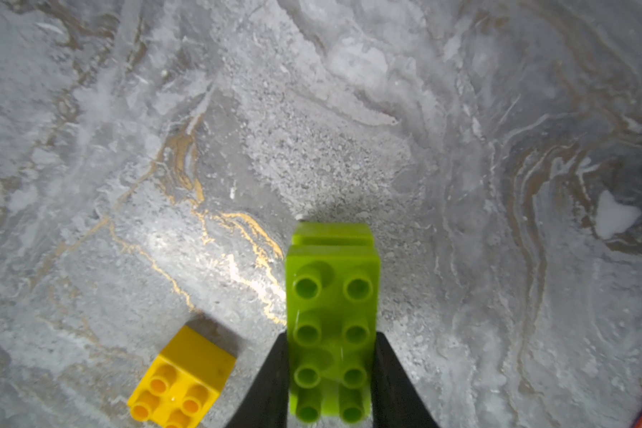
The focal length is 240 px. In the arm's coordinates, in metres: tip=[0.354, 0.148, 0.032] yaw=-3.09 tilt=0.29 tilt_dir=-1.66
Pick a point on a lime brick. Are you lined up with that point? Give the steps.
Lime brick: pixel (331, 323)
Spot straight below the gripper: (335, 347)
Gap right in the picture ≈ -0.001 m
Gap up in the picture ≈ 0.017 m
Picture right, in the arm's axes = (cos(yaw), sin(yaw)) = (cos(-3.09), sin(-3.09)) = (-0.999, -0.052)
Picture up, in the arm's axes = (-sin(yaw), cos(yaw)) = (0.052, -0.999)
Move = gap right × picture right + gap up × picture up = -0.001 × (-0.999, -0.052) + 0.017 × (0.052, -0.999) = (0.002, -0.017) m
Target = tip + move = (0.354, 0.148) + (0.002, -0.017) = (0.356, 0.131) m
Length of the move = √(0.002² + (-0.017)²) = 0.017 m
Lined up (within 0.02 m)? 0.017 < 0.02, so yes
